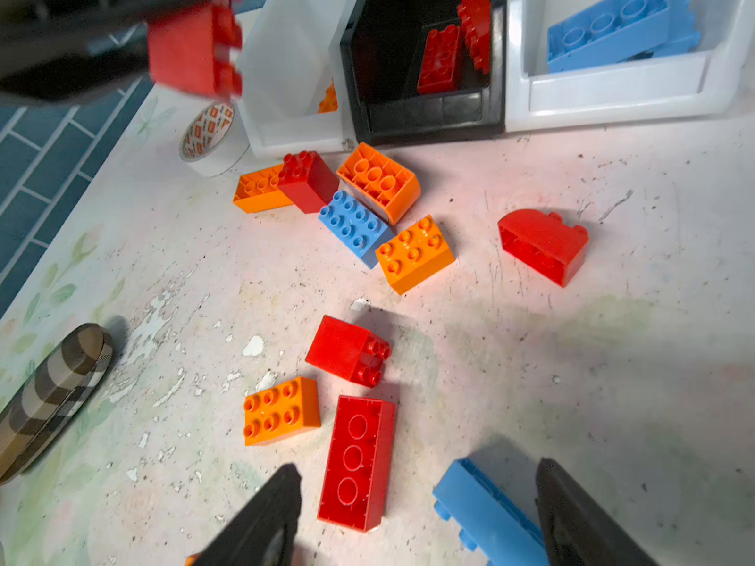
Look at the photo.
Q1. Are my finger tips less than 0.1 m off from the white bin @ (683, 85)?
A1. no

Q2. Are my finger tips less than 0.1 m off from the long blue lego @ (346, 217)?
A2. no

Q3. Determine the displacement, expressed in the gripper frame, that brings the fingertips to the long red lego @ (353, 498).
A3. 0.033 m to the left; 0.089 m down; 0.050 m forward

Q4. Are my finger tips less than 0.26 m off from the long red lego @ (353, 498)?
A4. yes

